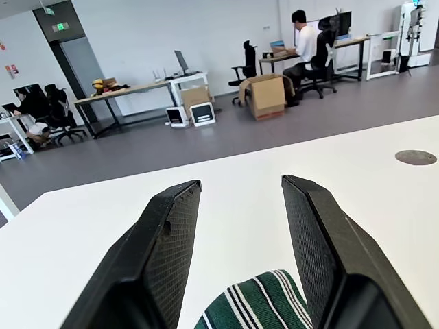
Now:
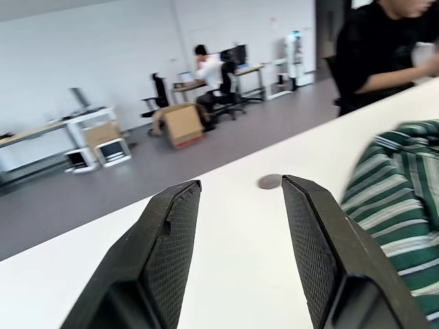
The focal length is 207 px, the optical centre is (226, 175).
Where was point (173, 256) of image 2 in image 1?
on the gripper
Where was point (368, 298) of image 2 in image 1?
on the gripper
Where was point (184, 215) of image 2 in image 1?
on the gripper
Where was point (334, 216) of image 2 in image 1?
on the gripper
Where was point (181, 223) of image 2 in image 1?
on the gripper
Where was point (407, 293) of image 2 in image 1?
on the gripper
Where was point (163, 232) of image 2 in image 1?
on the gripper
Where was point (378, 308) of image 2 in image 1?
on the gripper
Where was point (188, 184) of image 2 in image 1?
on the gripper
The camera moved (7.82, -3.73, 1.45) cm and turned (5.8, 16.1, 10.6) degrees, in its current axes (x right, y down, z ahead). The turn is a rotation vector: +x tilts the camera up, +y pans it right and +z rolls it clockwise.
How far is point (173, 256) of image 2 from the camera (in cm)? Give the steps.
In image 1: it moves with the camera, so can't triangulate
Estimated depth ≈ 6.7 cm
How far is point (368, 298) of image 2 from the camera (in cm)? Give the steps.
In image 1: it moves with the camera, so can't triangulate
Estimated depth ≈ 4.9 cm
